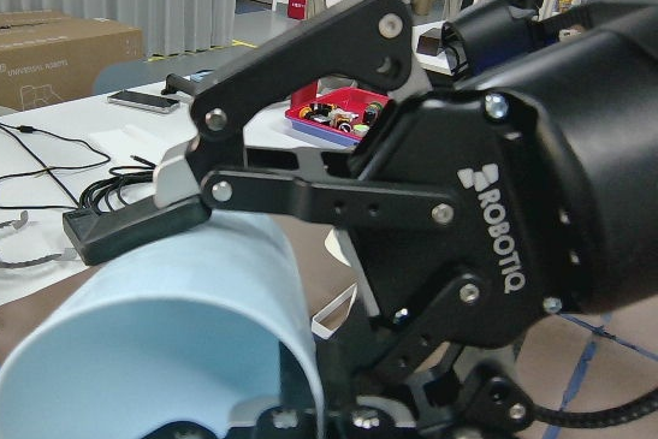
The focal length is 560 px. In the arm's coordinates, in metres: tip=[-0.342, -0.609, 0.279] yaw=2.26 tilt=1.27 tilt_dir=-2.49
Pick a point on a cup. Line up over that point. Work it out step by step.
Cup: pixel (165, 351)
Where the gripper would land: (319, 373)
Error right in the image ≈ -0.047 m
Error up in the image ≈ 0.014 m
Image right, in the arm's axes = (cos(yaw), sin(yaw)) = (cos(2.26), sin(2.26)) = (-0.636, 0.772)
Image up, in the arm's axes = (-sin(yaw), cos(yaw)) = (-0.772, -0.636)
Move = error right * image right + error up * image up = -0.047 * (-0.636, 0.772) + 0.014 * (-0.772, -0.636) = (0.019, -0.045) m
New position = tip + move = (-0.342, -0.609) + (0.019, -0.045) = (-0.323, -0.654) m
Length of the move = sqrt(0.019^2 + (-0.045)^2) = 0.049 m
Lined up before the move (within 0.02 m)? 0.049 >= 0.02, so no
